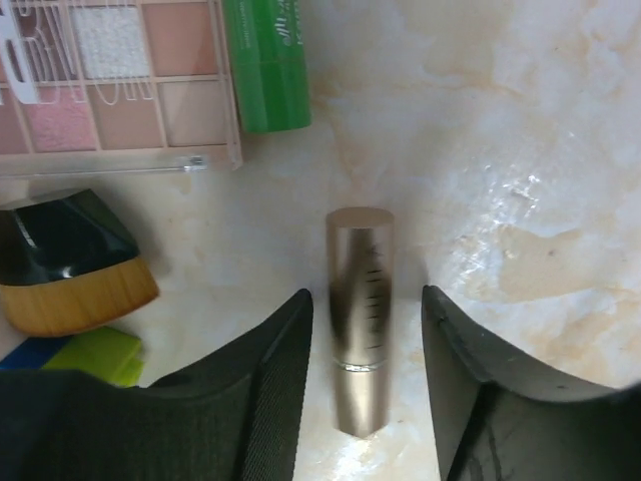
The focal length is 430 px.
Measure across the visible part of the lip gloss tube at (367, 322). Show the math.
Real span ≈ 1.9 cm
Edge pixels: (331, 322), (390, 322)
Span in the image = 390 - 331 = 59 px
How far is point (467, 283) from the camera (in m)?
0.153
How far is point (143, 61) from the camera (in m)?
0.118
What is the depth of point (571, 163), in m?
0.139
